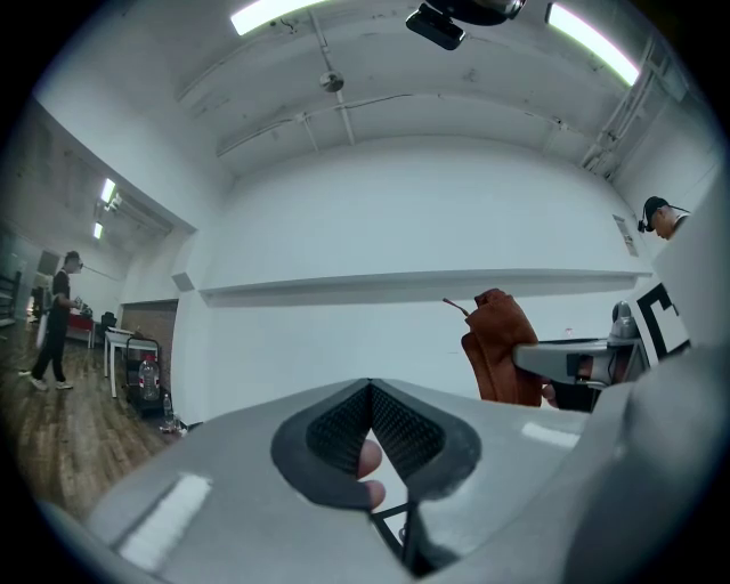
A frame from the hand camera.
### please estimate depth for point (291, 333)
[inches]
45.3 inches

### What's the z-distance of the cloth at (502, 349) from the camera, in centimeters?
16.8 centimeters

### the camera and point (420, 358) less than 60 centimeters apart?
No

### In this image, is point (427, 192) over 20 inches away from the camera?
Yes

